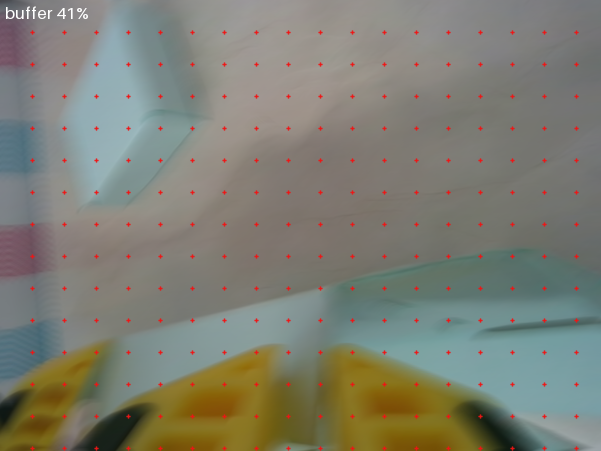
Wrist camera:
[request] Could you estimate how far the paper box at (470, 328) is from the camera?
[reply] Roughly 155 millimetres.
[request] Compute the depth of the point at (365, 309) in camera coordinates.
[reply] Roughly 189 millimetres.
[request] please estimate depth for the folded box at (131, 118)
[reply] Roughly 276 millimetres.
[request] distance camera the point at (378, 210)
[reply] Roughly 195 millimetres.
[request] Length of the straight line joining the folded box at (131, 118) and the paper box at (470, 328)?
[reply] Roughly 263 millimetres.
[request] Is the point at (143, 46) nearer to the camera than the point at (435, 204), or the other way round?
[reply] The point at (435, 204).
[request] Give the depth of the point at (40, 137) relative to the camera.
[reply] Roughly 554 millimetres.
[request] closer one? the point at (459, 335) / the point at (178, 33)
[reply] The point at (459, 335).
